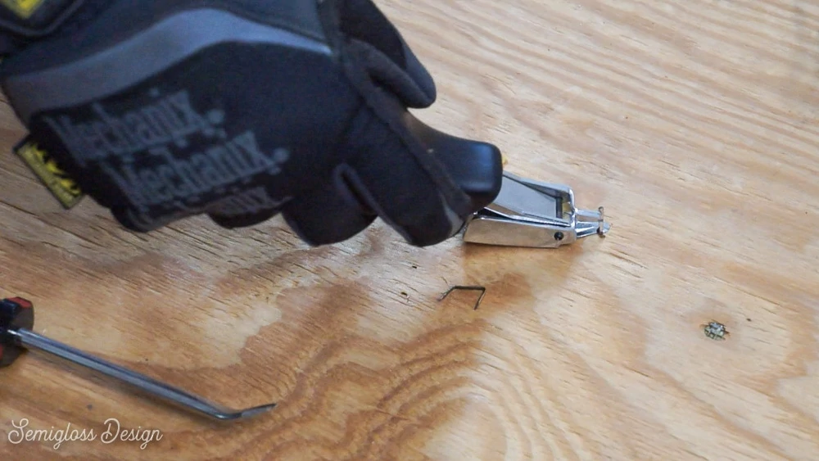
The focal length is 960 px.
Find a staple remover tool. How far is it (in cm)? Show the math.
Position in the image: (534, 216)
Edges: (470, 218), (604, 216)
Span in the image = √((604 - 470)² + (218 - 216)²) = 134 px
Physical span ≈ 5.4 cm
Depth = focal length × physical span / span in the image = 960 × 5.4 / 134 = 38.7 cm
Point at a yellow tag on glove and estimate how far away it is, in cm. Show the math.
Position in the image: (50, 174)
Edges: (20, 142), (78, 202)
Span in the image = √((78 - 20)² + (202 - 142)²) = 83 px
Physical span ≈ 2.7 cm
Depth = focal length × physical span / span in the image = 960 × 2.7 / 83 = 31.2 cm
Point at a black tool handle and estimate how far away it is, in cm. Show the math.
Position in the image: (464, 161)
Edges: (407, 113), (499, 191)
Span in the image = √((499 - 407)² + (191 - 113)²) = 121 px
Physical span ≈ 4.2 cm
Depth = focal length × physical span / span in the image = 960 × 4.2 / 121 = 33.3 cm
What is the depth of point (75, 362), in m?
0.350
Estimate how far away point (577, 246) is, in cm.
39.5
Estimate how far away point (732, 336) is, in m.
0.381
